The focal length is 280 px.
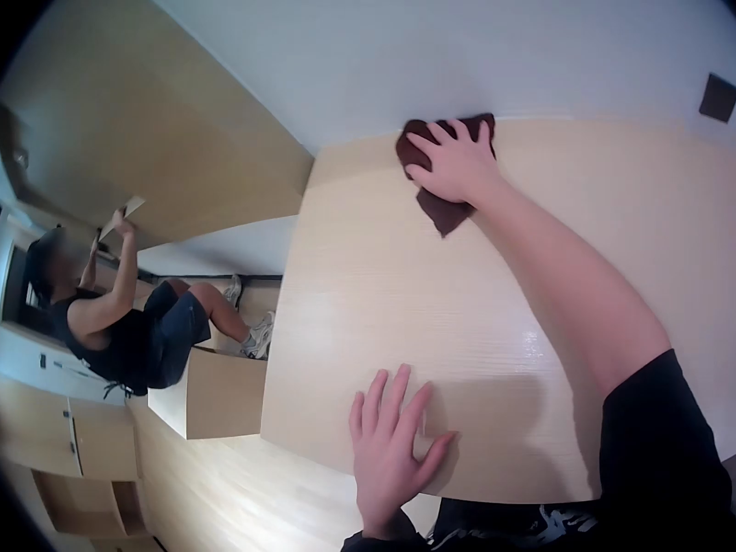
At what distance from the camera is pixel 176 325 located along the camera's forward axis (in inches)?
33.55

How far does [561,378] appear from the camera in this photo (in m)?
0.217

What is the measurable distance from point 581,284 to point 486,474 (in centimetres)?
20.3

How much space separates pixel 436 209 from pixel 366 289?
0.421 ft

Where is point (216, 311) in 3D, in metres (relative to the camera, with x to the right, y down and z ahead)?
(-0.618, 0.141, 1.027)

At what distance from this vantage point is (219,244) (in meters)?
1.388

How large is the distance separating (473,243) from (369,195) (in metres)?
0.158

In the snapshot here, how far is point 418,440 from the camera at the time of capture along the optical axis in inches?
10.12

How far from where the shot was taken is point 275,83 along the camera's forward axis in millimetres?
351

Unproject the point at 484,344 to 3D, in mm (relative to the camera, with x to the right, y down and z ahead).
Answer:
(119, 71, 266)

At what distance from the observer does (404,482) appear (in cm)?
21.6

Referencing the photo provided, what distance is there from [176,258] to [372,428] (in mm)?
2019

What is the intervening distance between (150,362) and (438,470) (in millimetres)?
1022

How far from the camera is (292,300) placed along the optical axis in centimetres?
37.7

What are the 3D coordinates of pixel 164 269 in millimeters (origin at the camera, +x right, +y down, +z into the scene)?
(-1659, -53, 1862)

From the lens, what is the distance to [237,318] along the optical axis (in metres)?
1.207

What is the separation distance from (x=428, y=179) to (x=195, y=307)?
3.184 ft

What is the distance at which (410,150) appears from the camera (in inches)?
14.09
